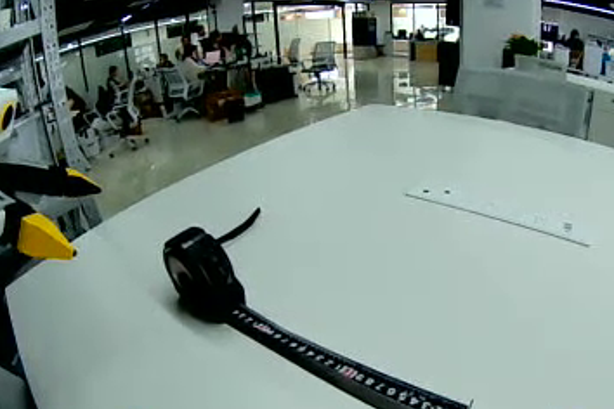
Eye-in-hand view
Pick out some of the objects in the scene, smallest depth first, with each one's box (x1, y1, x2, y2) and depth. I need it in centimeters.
- white ruler: [406, 185, 591, 248]; 55.9 cm
- office chair: [449, 68, 590, 139]; 93.0 cm
- green potted plant: [503, 33, 539, 68]; 291.6 cm
- office chair: [85, 76, 149, 158]; 369.1 cm
- office chair: [161, 68, 203, 121]; 445.9 cm
- office chair: [302, 42, 336, 90]; 535.2 cm

